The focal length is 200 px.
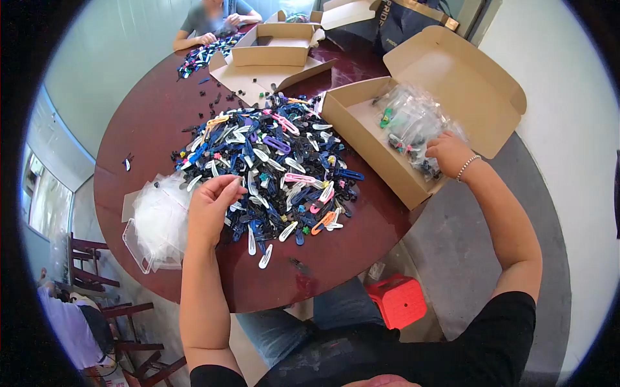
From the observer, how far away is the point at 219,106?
1.574 feet

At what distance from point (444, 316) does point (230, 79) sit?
171.1cm

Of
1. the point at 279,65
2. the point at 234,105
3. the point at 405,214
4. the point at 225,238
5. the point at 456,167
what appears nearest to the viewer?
the point at 456,167

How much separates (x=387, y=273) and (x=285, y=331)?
1.034 meters

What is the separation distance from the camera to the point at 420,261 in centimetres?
110.6

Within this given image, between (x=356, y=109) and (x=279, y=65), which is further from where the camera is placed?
(x=279, y=65)

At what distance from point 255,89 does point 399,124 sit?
1.410 ft

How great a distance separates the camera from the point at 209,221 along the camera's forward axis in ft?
0.800

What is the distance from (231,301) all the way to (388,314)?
818mm

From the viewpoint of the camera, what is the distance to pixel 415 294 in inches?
36.09

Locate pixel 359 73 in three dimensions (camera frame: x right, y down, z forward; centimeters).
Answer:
(17.6, -65.0, 92.0)

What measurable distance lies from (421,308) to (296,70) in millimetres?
1267

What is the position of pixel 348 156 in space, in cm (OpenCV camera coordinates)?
(4.8, -8.7, 45.2)

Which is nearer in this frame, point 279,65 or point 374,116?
point 374,116

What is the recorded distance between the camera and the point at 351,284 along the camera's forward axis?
57.1 centimetres

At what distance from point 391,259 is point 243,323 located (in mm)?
1093

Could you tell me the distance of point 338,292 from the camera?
1.827 feet

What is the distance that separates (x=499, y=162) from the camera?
0.397 meters

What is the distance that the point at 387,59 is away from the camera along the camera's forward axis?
19.44 inches

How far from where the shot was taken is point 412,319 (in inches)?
33.00

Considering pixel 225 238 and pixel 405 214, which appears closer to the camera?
pixel 225 238

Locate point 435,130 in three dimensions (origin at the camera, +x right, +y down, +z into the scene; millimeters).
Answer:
(267, -157, 419)

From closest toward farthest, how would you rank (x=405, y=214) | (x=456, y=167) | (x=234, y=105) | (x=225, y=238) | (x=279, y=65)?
(x=456, y=167) → (x=225, y=238) → (x=405, y=214) → (x=234, y=105) → (x=279, y=65)
